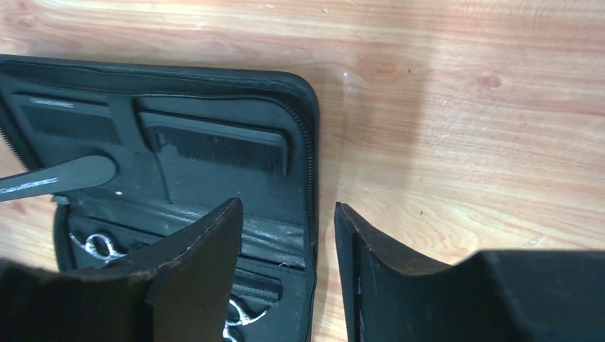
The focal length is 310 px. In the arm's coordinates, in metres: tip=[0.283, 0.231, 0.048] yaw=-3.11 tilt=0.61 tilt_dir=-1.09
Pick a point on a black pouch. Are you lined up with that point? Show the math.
Black pouch: at (202, 132)
Where the gripper would land, going straight down: (298, 191)
Error right in the picture ~ -0.053 m
Error up in the picture ~ 0.032 m
Picture right, in the arm's axes = (cos(yaw), sin(yaw)) = (cos(-3.11), sin(-3.11)) = (-1.000, -0.032)
Picture up, in the arm's axes = (-sin(yaw), cos(yaw)) = (0.032, -1.000)
Move = error right * picture right + error up * picture up = -0.053 * (-1.000, -0.032) + 0.032 * (0.032, -1.000) = (0.054, -0.030) m
Goal = tip + move = (0.283, 0.231) + (0.054, -0.030) = (0.337, 0.201) m
Length of the move = sqrt(0.054**2 + (-0.030)**2) = 0.062 m
Lined up (within 0.02 m)? 0.062 >= 0.02, so no
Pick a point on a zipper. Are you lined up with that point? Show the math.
Zipper: at (261, 97)
Where the gripper would land, going straight down: (298, 191)
Error right in the picture ~ -0.016 m
Error up in the picture ~ 0.051 m
Picture right, in the arm's axes = (cos(yaw), sin(yaw)) = (cos(-3.11), sin(-3.11)) = (-1.000, -0.032)
Picture up, in the arm's axes = (-sin(yaw), cos(yaw)) = (0.032, -1.000)
Move = error right * picture right + error up * picture up = -0.016 * (-1.000, -0.032) + 0.051 * (0.032, -1.000) = (0.018, -0.050) m
Goal = tip + move = (0.283, 0.231) + (0.018, -0.050) = (0.301, 0.181) m
Length of the move = sqrt(0.018**2 + (-0.050)**2) = 0.053 m
Lined up (within 0.02 m)? 0.053 >= 0.02, so no
